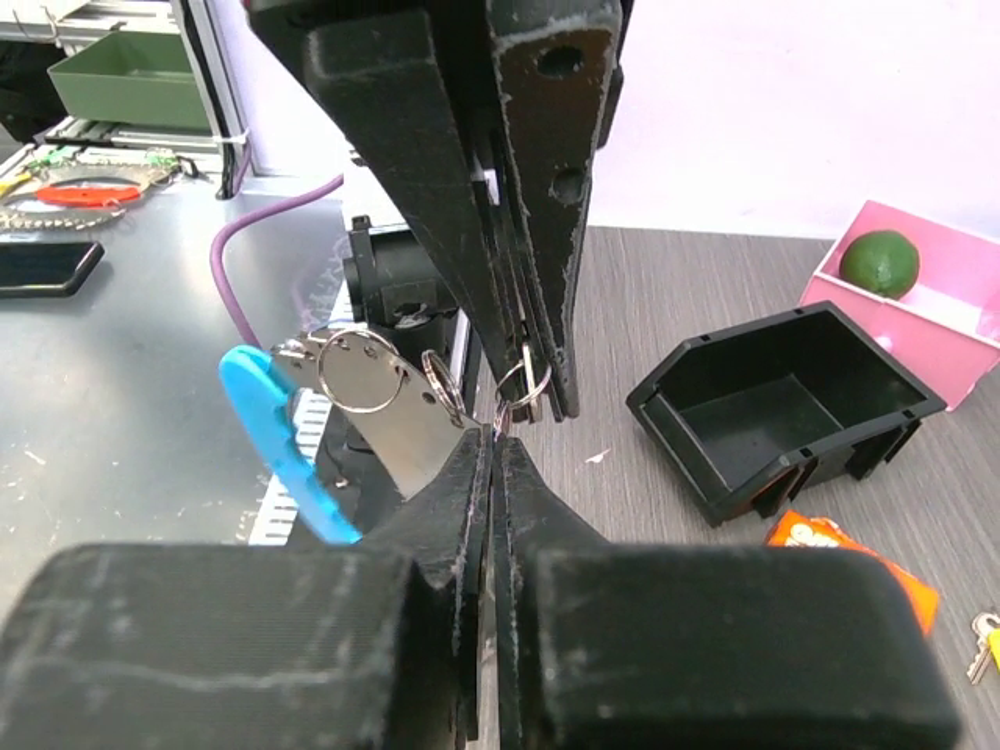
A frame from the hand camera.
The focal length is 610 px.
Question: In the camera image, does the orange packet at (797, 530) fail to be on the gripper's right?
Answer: No.

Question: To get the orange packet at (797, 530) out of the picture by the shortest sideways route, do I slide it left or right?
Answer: Right.

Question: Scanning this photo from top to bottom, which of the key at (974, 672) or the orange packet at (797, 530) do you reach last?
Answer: The key.

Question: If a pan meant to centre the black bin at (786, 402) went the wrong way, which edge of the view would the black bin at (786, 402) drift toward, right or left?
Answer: Right.

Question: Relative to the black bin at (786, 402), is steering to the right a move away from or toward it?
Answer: Toward.

